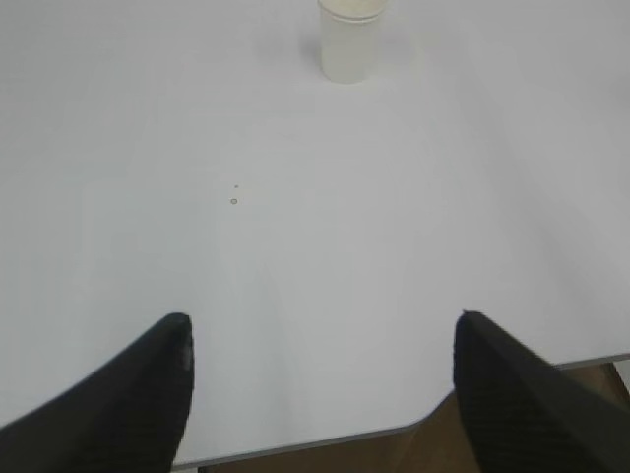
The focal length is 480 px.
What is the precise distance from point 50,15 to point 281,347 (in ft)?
1.69

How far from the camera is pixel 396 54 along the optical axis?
0.58 metres

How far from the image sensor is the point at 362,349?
36.5cm

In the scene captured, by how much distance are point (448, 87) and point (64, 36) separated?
451mm

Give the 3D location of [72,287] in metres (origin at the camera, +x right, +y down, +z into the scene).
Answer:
(-0.192, 0.053, 0.387)

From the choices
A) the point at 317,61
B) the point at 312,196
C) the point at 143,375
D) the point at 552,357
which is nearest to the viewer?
the point at 143,375

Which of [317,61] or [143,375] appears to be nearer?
[143,375]

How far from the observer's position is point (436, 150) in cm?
48.9

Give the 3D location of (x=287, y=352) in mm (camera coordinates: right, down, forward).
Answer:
(-20, 98, 362)

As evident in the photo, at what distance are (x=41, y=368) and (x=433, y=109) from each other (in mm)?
431

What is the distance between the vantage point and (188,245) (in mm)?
413

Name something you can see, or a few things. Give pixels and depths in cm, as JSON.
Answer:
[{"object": "cup", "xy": [348, 40], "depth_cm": 49.6}]

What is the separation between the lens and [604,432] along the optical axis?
0.07 meters

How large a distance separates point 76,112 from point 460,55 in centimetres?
43.5

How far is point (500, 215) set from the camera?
1.454 ft

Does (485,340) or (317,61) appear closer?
(485,340)

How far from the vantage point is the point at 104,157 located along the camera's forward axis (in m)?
0.47

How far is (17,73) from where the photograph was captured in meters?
0.53
